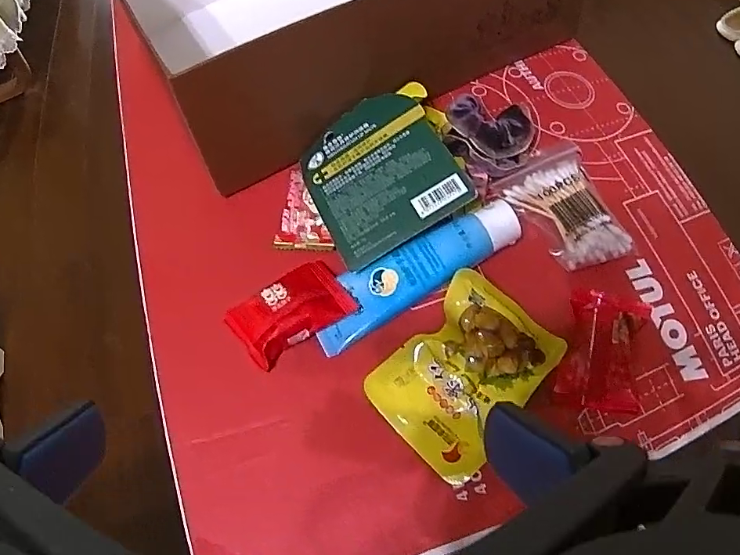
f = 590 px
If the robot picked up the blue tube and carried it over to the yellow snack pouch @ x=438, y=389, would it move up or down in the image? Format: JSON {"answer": "down"}
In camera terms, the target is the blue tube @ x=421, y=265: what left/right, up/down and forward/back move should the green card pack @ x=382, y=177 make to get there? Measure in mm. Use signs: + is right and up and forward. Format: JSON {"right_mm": 21, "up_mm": -54, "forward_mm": -16}
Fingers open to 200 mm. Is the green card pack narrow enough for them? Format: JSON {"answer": true}
